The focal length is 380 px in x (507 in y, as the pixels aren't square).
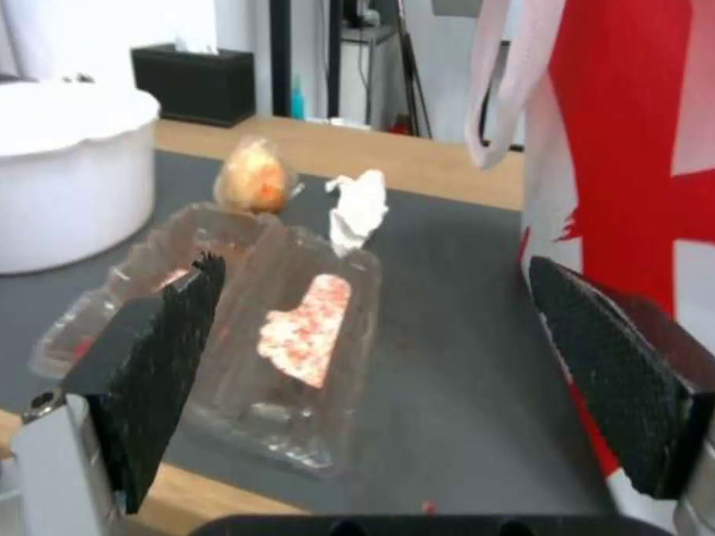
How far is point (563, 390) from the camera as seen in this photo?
0.946ft

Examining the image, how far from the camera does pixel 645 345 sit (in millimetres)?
82

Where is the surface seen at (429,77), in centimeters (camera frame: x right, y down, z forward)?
(50.7, -102.2, 270.1)

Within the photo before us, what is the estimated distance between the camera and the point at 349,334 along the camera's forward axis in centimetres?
31.8

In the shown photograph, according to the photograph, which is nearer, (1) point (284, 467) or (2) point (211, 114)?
(1) point (284, 467)

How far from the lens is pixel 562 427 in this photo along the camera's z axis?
263 mm

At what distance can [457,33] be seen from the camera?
8.385ft

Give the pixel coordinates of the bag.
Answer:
(639, 145)

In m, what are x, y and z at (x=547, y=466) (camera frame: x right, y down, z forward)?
(0.120, 0.094, 0.241)

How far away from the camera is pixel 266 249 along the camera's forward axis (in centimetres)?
38.4

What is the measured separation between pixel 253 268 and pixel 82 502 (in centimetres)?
30.9

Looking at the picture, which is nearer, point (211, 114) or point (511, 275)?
point (511, 275)

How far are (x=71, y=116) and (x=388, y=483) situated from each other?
505 millimetres

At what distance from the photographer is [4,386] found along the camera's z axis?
0.26m

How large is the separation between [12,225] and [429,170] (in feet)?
1.74

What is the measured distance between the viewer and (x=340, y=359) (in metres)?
0.30

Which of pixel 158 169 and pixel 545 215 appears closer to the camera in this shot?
pixel 545 215

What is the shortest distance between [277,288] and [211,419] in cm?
12.1

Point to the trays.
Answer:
[247,369]
